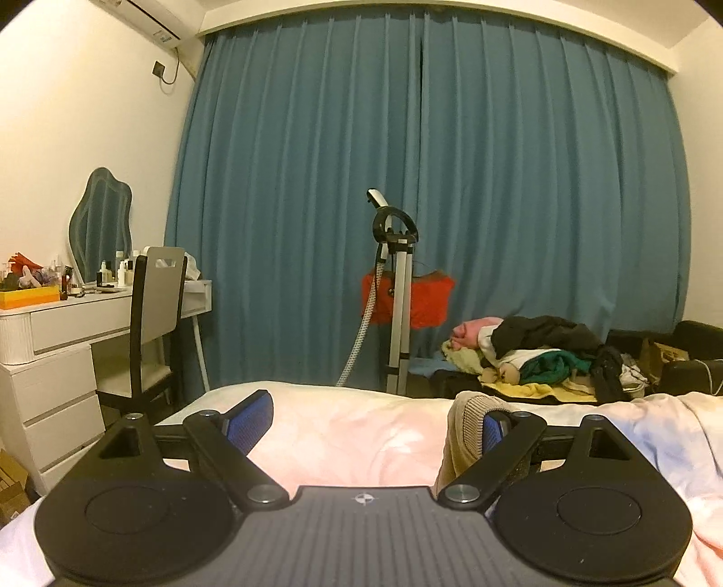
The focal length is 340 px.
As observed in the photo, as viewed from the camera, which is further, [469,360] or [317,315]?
[317,315]

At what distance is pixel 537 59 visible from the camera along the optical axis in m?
1.34

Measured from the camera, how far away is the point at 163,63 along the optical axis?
135.2 centimetres

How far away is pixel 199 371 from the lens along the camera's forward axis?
1.83 metres

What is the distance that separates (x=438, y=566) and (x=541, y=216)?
1789mm

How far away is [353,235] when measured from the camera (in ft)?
5.50

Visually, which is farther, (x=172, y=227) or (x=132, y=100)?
(x=172, y=227)

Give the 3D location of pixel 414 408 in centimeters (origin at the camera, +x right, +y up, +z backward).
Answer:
(8.9, -17.5, -58.3)

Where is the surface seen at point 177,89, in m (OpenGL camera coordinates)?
(-1.218, 1.448, -1.581)

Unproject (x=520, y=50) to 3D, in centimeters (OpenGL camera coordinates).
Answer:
(90.4, 151.4, -134.8)

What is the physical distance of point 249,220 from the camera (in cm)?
176.6

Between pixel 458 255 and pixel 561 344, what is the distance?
0.68 meters

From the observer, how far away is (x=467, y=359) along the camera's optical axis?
4.458 feet

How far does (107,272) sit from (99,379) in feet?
1.81

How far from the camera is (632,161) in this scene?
1330 mm

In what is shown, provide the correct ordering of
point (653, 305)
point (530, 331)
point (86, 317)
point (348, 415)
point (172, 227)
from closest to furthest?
point (348, 415), point (86, 317), point (530, 331), point (653, 305), point (172, 227)

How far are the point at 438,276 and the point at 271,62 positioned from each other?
168.3cm

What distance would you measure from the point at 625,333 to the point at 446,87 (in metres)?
1.67

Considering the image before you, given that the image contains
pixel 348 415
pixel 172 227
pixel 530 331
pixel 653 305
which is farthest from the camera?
pixel 172 227

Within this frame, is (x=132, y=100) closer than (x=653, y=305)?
Yes

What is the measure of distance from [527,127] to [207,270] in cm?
198.2

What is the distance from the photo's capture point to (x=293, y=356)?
1802mm

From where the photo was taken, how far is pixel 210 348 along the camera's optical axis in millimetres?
1880
